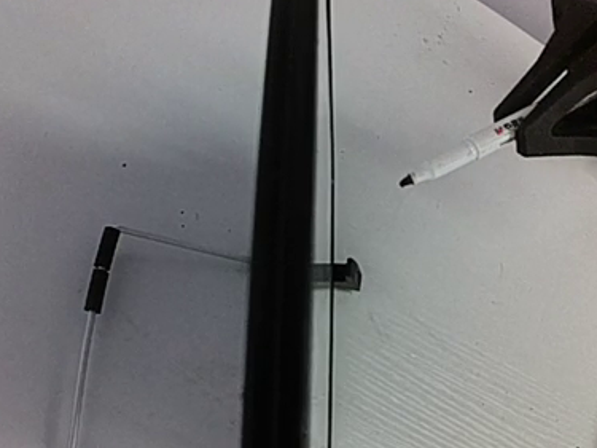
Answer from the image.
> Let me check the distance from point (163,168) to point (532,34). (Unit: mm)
539
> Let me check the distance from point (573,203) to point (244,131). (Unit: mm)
330
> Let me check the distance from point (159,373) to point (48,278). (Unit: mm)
94
